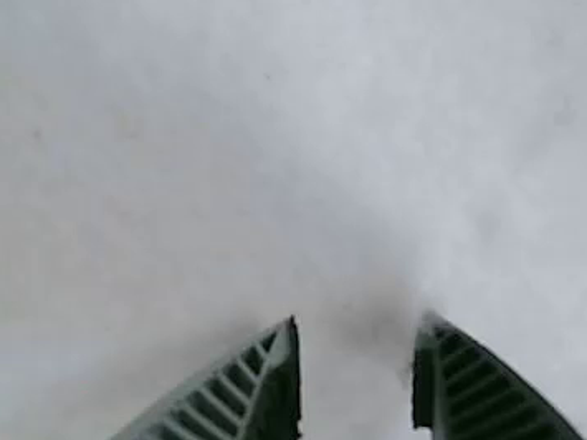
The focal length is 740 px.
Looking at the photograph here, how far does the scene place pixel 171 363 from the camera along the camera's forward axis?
6.14 inches

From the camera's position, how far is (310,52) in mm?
144

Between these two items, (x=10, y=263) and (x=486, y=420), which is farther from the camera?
(x=10, y=263)

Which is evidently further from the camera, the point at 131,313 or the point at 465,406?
the point at 131,313

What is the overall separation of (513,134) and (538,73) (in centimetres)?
1.3

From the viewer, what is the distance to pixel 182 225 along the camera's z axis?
0.497ft

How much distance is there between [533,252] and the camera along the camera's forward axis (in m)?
0.149

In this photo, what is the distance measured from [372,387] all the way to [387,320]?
0.015m

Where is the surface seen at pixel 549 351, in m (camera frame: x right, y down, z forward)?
(0.053, 0.027, 0.152)

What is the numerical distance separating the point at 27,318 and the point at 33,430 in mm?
24

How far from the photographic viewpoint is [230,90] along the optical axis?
0.481 feet

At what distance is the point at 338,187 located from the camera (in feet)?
0.487

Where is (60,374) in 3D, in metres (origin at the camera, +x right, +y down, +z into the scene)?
(-0.047, 0.031, 0.158)

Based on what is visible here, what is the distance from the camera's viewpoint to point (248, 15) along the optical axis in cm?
14.4

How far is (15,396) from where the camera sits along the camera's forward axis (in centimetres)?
15.9

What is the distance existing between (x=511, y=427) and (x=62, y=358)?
0.098 m

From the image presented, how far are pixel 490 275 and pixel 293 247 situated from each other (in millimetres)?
40

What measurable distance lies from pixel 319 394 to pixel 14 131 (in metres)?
0.081

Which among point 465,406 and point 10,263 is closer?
point 465,406

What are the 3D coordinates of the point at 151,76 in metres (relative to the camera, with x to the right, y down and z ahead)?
(-0.028, -0.028, 0.147)

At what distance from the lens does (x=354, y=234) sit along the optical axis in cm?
15.0
